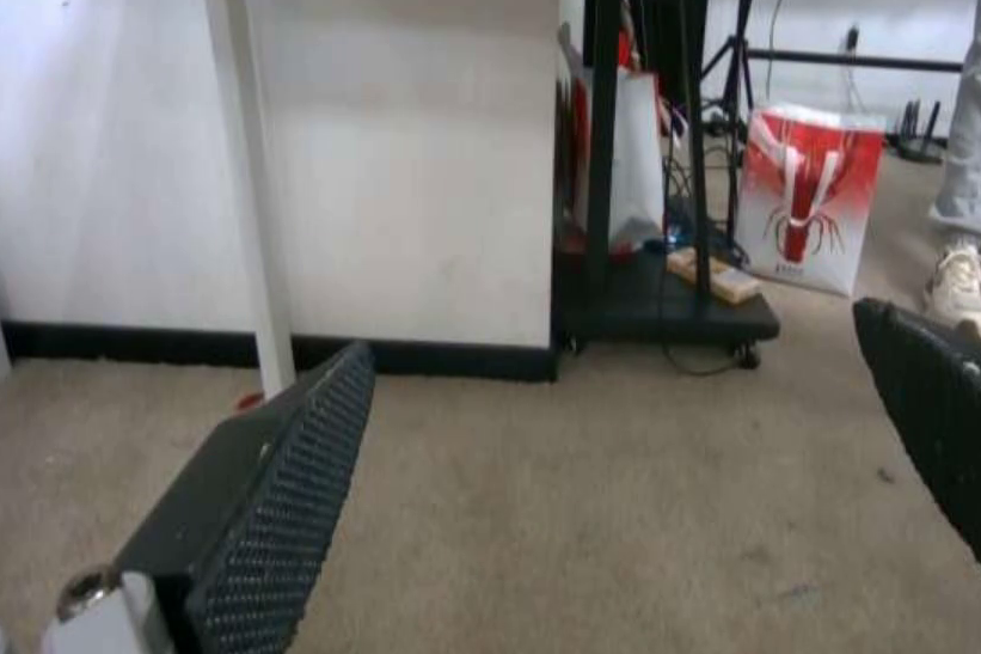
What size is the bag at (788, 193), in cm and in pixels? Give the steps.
Real size ≈ 28.0 cm
Opposite edges: (741, 185), (868, 208)
Size in pixels = √((868 − 741)² + (208 − 185)²) = 129 px
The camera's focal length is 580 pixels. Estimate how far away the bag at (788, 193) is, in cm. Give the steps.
Distance = focal length × real size ÷ size in pixels = 580 × 28.0 ÷ 129 = 125.9 cm
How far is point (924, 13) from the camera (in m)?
2.776
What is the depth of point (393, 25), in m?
0.832
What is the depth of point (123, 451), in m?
0.804
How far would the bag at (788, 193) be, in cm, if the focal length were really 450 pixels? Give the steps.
Distance = focal length × real size ÷ size in pixels = 450 × 28.0 ÷ 129 = 97.7 cm
